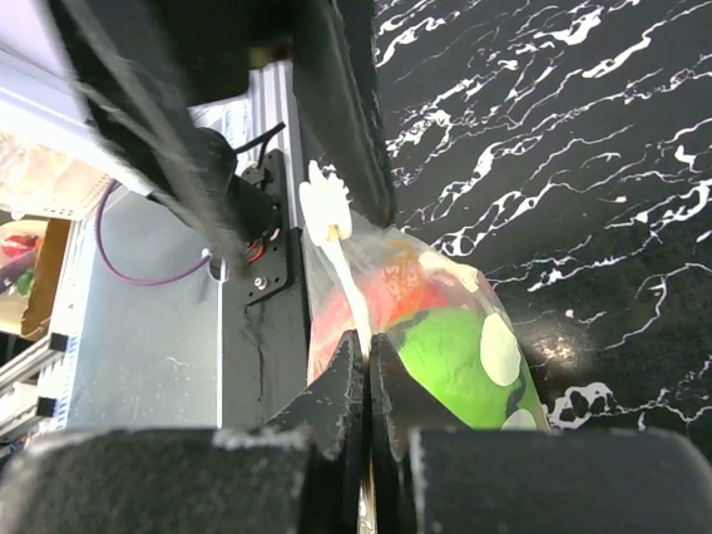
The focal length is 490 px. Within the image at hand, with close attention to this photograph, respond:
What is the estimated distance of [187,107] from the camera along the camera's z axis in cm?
13.2

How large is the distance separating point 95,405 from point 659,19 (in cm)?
77.4

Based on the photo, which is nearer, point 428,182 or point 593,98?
point 593,98

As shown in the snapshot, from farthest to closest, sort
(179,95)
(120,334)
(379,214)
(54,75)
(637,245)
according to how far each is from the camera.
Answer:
1. (120,334)
2. (54,75)
3. (637,245)
4. (379,214)
5. (179,95)

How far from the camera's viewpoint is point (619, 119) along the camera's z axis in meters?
0.366

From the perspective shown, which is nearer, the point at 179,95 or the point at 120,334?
the point at 179,95

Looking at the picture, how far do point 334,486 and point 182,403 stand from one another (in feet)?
1.874

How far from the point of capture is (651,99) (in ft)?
1.170

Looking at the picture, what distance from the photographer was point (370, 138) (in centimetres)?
15.3

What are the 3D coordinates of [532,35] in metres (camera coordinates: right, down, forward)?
(0.163, -0.213, 0.448)

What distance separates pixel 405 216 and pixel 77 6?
1.190 ft

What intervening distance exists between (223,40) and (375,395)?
0.454ft

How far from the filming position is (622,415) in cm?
29.5

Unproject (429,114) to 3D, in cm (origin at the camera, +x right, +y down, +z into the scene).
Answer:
(7.4, -15.3, 49.3)

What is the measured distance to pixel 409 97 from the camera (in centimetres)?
52.1

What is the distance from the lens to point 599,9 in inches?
16.27

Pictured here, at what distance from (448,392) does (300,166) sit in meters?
0.471

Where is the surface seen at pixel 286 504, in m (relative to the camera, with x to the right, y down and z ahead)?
(-0.005, 0.016, 0.033)

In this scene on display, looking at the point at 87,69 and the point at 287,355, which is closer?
the point at 87,69

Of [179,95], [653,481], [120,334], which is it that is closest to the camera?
[653,481]

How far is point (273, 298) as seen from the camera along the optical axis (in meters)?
0.531

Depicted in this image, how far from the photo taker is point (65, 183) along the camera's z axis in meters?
0.857

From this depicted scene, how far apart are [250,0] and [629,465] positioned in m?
0.178
